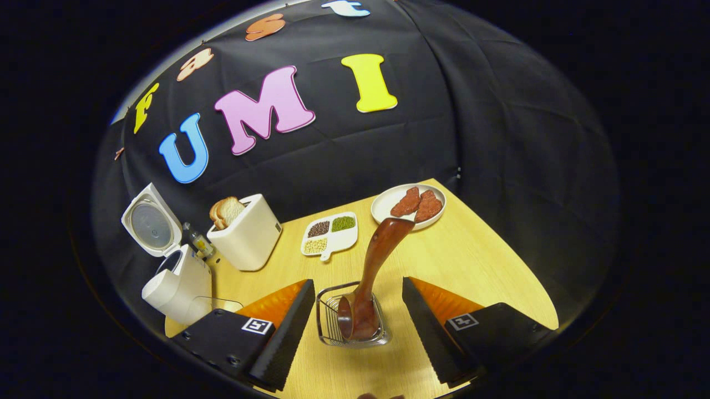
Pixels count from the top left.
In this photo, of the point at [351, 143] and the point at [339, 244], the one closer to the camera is the point at [339, 244].
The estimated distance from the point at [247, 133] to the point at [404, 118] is 0.578 m.
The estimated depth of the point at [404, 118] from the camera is 0.559 m.
